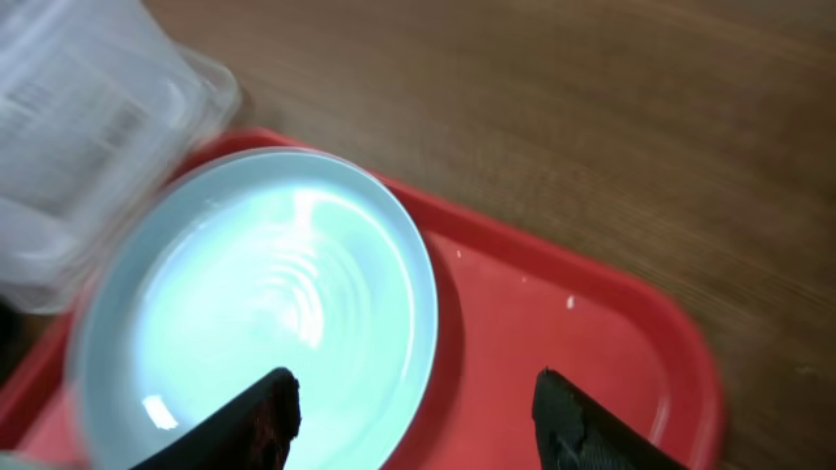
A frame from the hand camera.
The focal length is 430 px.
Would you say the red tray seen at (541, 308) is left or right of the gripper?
right
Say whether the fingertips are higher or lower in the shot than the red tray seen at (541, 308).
lower
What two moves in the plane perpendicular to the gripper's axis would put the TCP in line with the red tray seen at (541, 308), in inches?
2 inches right, 2 inches down
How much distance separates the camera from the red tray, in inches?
8 inches
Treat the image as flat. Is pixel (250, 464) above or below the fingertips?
below
